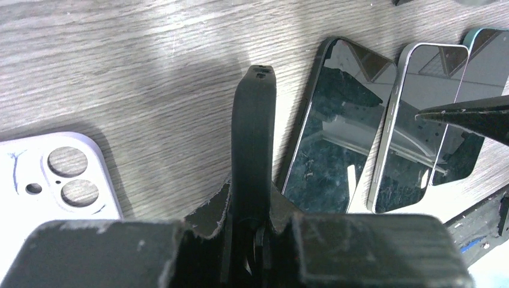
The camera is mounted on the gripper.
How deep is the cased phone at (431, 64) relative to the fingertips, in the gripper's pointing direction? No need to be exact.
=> I'd say 9cm.
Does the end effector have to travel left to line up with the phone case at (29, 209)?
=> Yes
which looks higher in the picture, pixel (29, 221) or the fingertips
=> The fingertips are higher in the picture.
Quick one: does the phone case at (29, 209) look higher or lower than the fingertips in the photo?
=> The phone case at (29, 209) is lower in the photo.
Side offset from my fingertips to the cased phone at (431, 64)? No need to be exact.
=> Should be 14cm right.
